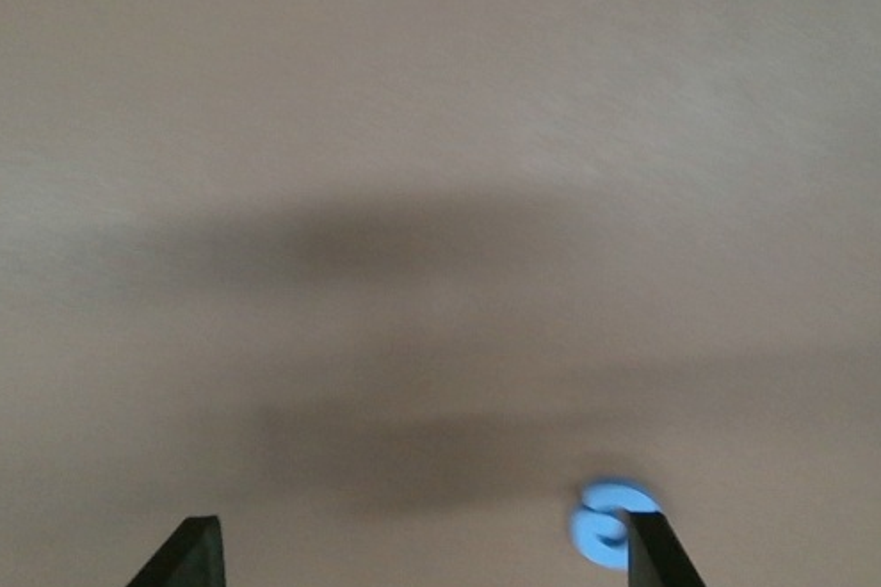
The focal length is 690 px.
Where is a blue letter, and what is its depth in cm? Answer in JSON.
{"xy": [613, 527], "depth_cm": 24.9}
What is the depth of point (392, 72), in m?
0.240
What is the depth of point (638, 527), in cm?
13.9
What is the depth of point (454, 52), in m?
0.238
